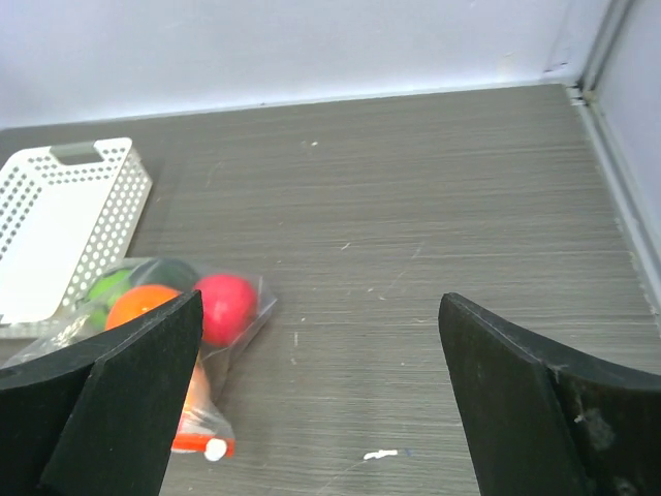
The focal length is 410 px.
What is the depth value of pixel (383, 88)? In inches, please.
approx. 27.4 in
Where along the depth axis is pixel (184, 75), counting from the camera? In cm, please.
approx. 72.1 cm
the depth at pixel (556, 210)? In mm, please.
approx. 503 mm
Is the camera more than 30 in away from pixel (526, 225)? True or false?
false
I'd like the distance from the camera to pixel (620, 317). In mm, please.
approx. 418 mm
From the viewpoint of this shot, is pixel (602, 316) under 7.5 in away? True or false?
false
